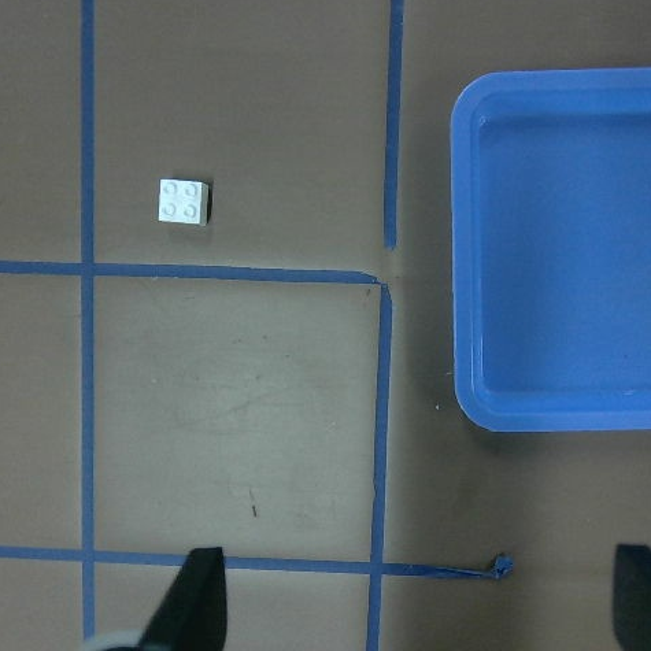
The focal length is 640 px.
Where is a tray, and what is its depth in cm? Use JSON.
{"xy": [472, 267], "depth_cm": 47.4}
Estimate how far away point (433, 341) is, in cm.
50.8
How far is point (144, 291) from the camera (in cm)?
51.2
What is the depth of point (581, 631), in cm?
52.6
